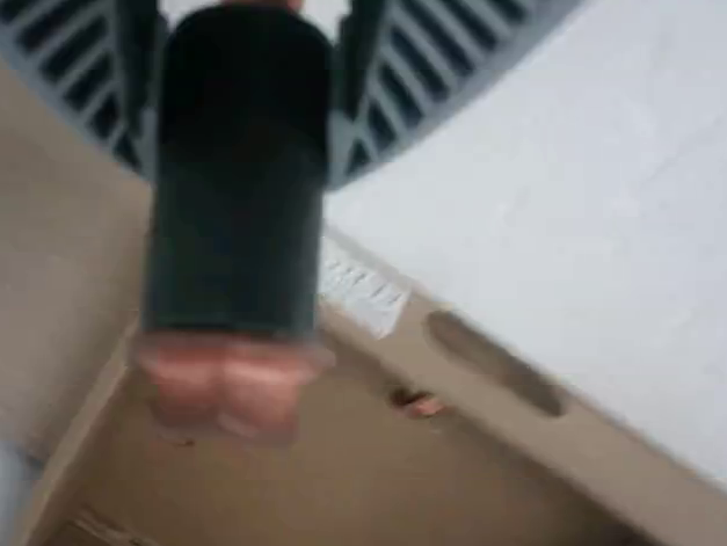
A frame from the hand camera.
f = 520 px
(1) what depth is the spot at (299, 501) at
Solution: Looking through the camera, the spot at (299, 501) is about 254 millimeters away.
(2) Is distance camera to the spot at (378, 472) smaller than 150 millimeters? (yes/no)
Solution: no
(3) distance camera the spot at (254, 466)
Solution: From the viewpoint of this photo, the spot at (254, 466) is 259 millimeters away.
(4) Camera distance of the spot at (356, 521)?
Solution: Measured from the camera, the spot at (356, 521) is 251 millimeters away.
(5) Tell me how far into the scene the spot at (401, 493) sits, measured from the camera.
Solution: The image puts the spot at (401, 493) at a depth of 257 millimeters.
(6) What is the true 3D distance from the spot at (409, 470) to the spot at (503, 485)?
Solution: The estimated distance from the spot at (503, 485) to the spot at (409, 470) is 48 millimeters.
(7) If you measured straight from the spot at (356, 521) to the spot at (378, 472) with a ruler, what would you get?
Solution: The estimated distance from the spot at (378, 472) to the spot at (356, 521) is 24 millimeters.
(8) Give me the depth of the spot at (503, 485).
Solution: The image puts the spot at (503, 485) at a depth of 262 millimeters.
